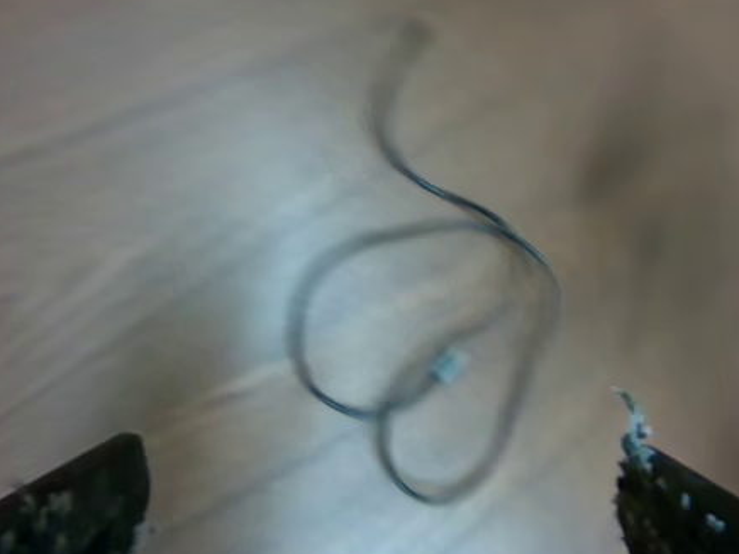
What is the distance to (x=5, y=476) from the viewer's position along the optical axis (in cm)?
37.3

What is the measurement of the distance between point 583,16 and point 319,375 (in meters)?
0.399

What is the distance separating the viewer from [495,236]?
1.509 ft

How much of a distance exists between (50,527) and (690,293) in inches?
21.49

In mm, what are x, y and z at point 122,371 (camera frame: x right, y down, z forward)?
(-173, 67, 393)

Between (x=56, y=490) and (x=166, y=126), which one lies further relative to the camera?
(x=166, y=126)

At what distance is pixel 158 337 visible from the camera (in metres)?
0.400

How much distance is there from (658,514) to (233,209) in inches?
14.80

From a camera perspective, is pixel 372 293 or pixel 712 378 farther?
pixel 712 378

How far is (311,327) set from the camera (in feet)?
1.388

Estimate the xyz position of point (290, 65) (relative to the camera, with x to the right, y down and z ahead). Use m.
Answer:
(-0.061, -0.166, 0.434)

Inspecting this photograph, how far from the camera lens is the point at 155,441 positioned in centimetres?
39.4

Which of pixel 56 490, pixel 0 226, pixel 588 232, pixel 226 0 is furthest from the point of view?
pixel 588 232

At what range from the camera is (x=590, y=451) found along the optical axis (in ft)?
1.528

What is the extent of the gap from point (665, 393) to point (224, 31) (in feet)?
1.584

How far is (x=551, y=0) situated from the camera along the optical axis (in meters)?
0.488

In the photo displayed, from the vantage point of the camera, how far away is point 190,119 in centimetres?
41.5

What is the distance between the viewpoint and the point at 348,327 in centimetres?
42.9

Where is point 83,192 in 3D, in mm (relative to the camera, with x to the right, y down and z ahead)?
(-202, -60, 396)

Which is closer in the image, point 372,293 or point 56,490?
point 56,490

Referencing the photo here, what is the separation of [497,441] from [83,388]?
313 millimetres

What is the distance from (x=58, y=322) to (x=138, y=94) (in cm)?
17.3

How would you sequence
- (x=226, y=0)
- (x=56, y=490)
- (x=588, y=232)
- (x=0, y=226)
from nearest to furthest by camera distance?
(x=56, y=490) → (x=0, y=226) → (x=226, y=0) → (x=588, y=232)
